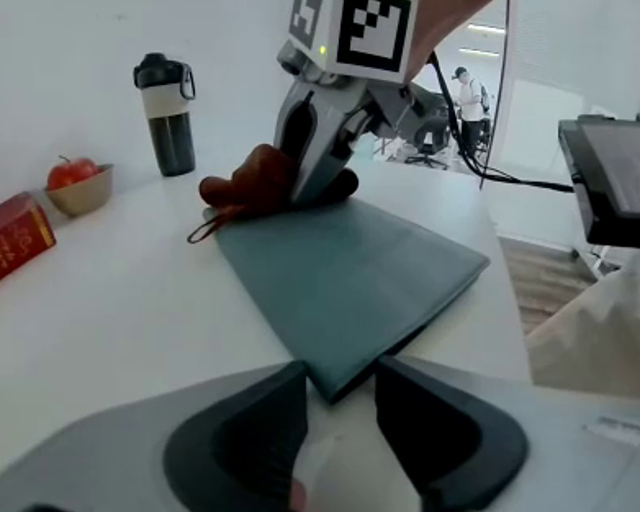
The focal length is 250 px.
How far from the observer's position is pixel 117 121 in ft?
1.204

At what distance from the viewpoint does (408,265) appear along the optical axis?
0.166 m

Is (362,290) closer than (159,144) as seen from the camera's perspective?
Yes

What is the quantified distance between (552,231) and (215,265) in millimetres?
2527

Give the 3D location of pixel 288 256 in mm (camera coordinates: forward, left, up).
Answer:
(182, 23, 0)

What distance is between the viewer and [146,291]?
165mm

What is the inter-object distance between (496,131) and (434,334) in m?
2.253

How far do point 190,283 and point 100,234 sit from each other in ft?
0.582

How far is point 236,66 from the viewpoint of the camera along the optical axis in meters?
0.575

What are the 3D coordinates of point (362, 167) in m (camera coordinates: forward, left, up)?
(0.441, -0.079, 0.166)

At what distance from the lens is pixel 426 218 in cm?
26.5

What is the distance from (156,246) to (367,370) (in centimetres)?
21.8

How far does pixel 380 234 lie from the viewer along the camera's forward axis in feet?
0.663

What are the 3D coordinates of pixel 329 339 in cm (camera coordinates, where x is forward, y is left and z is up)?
(13.1, -0.5, -4.5)

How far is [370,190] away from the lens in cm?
33.6

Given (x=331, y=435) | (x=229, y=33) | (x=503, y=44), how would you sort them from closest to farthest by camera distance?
(x=331, y=435) → (x=229, y=33) → (x=503, y=44)

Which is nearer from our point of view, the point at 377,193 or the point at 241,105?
the point at 377,193

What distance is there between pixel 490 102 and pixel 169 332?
8.204 ft

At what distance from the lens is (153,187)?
368 mm

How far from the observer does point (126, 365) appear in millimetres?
115

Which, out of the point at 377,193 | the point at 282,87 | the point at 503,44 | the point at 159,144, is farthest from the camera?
the point at 503,44

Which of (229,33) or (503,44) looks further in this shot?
(503,44)

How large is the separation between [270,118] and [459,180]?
662 millimetres
